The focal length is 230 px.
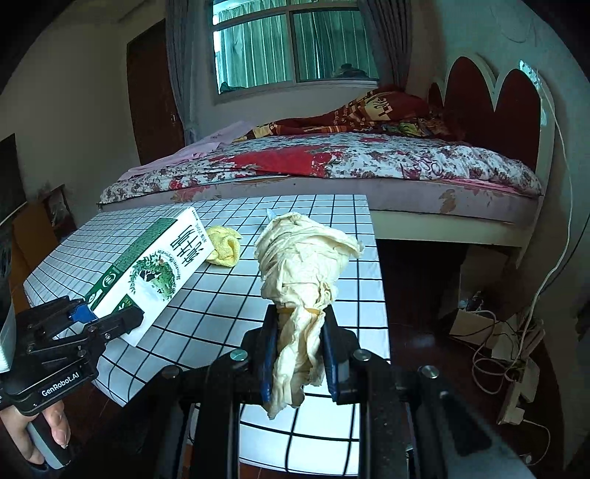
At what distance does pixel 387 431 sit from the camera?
0.042 m

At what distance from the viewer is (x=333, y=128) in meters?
1.203

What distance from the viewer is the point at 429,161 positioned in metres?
0.512

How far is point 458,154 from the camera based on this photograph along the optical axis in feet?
1.660

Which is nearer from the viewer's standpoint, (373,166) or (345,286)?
(345,286)

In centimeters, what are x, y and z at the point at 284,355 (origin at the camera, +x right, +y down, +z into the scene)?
(-0.5, 4.1, 8.6)

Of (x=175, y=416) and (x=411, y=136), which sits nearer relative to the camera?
(x=175, y=416)

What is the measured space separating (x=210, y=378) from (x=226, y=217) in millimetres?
466

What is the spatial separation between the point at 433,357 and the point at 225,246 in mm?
672

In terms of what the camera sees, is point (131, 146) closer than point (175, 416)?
No

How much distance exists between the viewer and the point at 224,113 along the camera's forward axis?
5.875 ft

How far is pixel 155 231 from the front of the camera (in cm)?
16.9

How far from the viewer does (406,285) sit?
834 mm

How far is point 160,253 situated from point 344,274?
0.216m

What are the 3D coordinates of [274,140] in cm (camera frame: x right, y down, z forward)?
(-10.8, -54.9, 99.3)

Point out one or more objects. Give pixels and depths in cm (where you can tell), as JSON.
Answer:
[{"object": "crumpled cream paper wad", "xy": [302, 265], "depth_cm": 10.4}, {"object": "yellow crumpled wad", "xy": [223, 248], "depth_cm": 30.8}, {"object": "table", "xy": [332, 221]}, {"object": "bed", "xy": [332, 162], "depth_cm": 57.3}]

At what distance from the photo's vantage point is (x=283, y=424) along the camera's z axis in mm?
143

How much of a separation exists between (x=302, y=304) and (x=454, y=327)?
722 mm
